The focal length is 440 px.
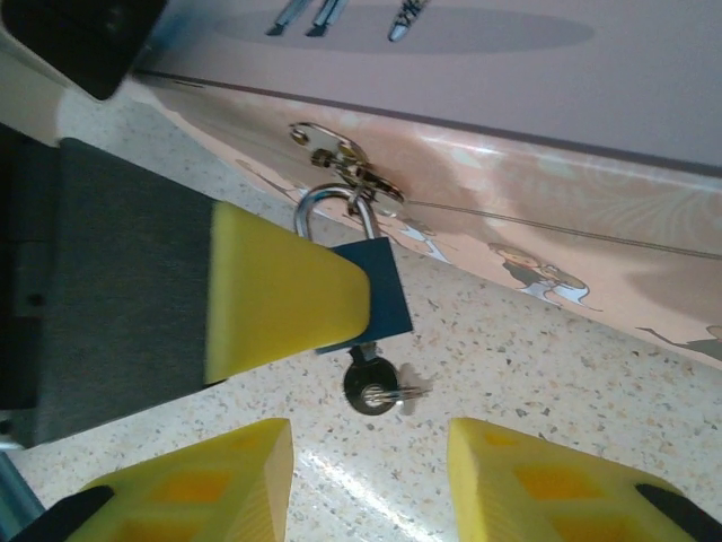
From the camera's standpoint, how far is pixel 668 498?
0.060 metres

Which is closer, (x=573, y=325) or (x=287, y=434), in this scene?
(x=287, y=434)

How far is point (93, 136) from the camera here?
0.377m

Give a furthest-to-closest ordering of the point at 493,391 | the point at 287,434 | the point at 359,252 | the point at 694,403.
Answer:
the point at 493,391 > the point at 694,403 > the point at 359,252 > the point at 287,434

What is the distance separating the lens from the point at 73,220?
0.079 meters

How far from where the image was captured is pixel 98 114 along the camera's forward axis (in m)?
0.377

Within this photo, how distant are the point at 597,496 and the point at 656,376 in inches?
4.94

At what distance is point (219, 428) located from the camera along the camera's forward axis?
0.257 meters

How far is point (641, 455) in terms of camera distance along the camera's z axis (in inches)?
6.29

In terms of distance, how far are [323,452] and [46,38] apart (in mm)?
196

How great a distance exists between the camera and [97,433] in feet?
1.017

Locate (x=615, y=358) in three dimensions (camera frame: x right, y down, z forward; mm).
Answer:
(97, 32, 168)

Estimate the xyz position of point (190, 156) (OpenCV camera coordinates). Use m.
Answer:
(-0.121, -0.084, 0.309)

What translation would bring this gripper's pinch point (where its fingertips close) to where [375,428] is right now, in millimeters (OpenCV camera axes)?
(5, 39, 118)

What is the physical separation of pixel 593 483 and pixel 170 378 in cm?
7.2

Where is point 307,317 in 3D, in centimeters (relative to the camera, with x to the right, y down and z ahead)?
(-1.2, 0.9, 9.3)

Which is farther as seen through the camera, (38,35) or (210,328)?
(38,35)

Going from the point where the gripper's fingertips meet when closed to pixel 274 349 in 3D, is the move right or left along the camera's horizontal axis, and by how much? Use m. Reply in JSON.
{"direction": "left", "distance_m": 0.019}

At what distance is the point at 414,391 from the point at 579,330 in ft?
0.244

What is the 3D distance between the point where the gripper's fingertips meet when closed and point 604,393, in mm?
119

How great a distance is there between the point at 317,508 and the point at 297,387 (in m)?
0.060

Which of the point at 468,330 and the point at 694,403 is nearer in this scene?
the point at 694,403

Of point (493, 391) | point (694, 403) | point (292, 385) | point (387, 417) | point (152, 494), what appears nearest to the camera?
point (152, 494)

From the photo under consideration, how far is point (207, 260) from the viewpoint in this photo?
0.083m

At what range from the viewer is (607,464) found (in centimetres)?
7.0

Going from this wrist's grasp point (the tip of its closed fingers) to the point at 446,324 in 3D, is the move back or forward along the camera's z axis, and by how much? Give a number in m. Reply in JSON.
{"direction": "forward", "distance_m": 0.109}

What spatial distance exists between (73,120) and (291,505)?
0.383m
